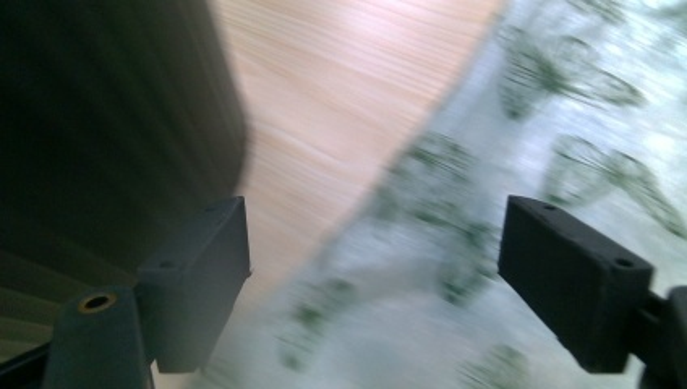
[request] Next, the distance between the spot at pixel (360,175) and the spot at pixel (580,65). [centimetres]
[reply] About 13.2 cm.
[request] depth of the bag @ (525,162)
[centimetres]
[reply] About 15.6 cm.
[request] distance camera the spot at pixel (580,65)
[centimetres]
[reply] About 18.4 cm.
[request] The spot at pixel (305,286) nearer to the lens than the spot at pixel (580,295)? Return a boolean.
[reply] False
[request] Is the separation between the spot at pixel (264,237) and the camera under 20 cm? Return a boolean.
[reply] True
[request] Please report the distance between the lens and the spot at pixel (360,175). [centimetres]
[reply] About 16.9 cm.
[request] Judge whether the spot at pixel (541,187) lies more than 40 cm away from the camera. Return a boolean.
[reply] False
[request] Between the bag @ (525,162) and the spot at pixel (541,187), how far is it, in centimetres?
[reply] About 1.3 cm.
